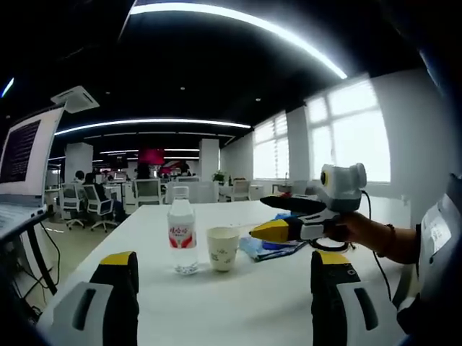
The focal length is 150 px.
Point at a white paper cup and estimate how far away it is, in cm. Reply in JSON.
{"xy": [224, 261], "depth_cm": 27.5}
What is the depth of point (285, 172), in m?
3.617
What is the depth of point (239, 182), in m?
3.460
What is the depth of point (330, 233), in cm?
16.8
